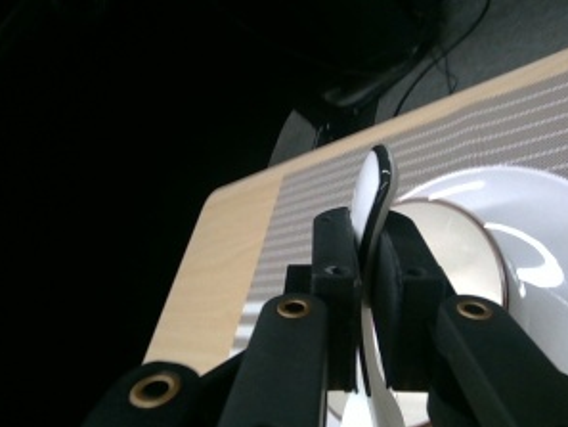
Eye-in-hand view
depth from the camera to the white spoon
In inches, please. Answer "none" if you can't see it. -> 3.6
